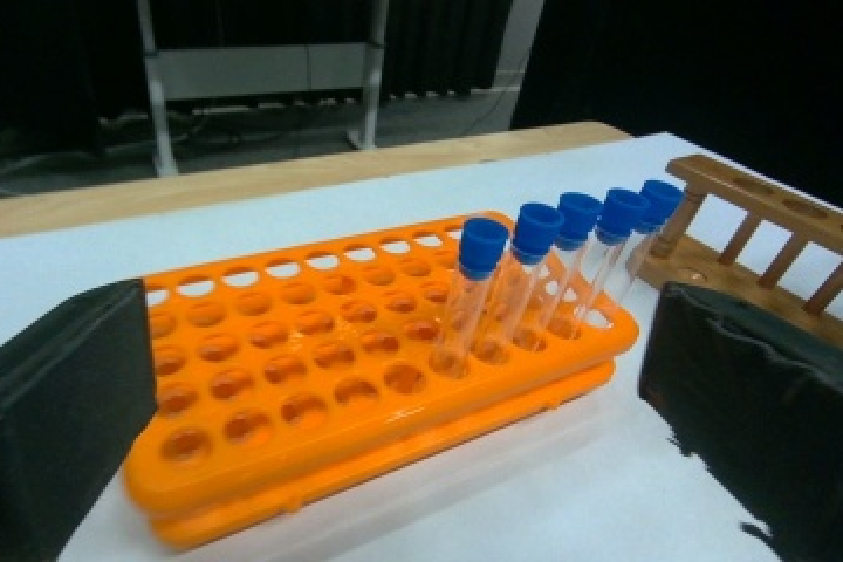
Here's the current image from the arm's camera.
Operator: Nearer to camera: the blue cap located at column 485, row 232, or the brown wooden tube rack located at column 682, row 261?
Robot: Should be the blue cap.
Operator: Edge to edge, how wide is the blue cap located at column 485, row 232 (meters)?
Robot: It measures about 0.015 m.
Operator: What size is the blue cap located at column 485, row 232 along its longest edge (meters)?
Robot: 0.022 m, roughly.
